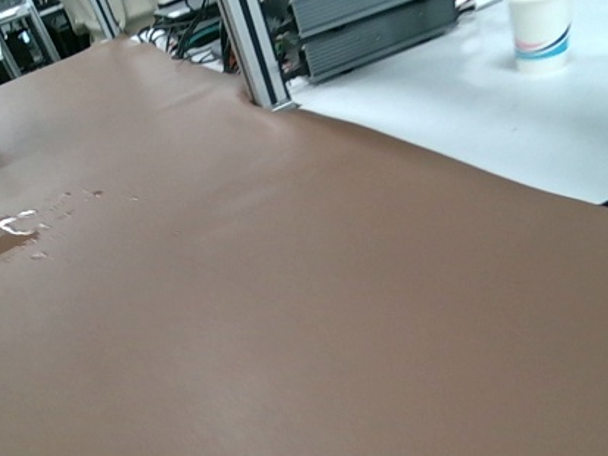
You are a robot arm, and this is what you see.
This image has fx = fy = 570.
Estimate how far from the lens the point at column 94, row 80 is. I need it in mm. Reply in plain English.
Close to 1303 millimetres.

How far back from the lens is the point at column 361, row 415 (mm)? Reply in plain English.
309 millimetres or so.

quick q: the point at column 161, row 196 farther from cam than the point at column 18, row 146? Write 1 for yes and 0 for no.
0

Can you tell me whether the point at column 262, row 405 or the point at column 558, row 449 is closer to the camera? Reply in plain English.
Looks like the point at column 558, row 449.

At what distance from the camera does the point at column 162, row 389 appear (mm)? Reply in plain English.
369 millimetres from the camera.

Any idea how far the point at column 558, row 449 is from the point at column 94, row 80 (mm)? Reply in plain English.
Just about 1278 millimetres.

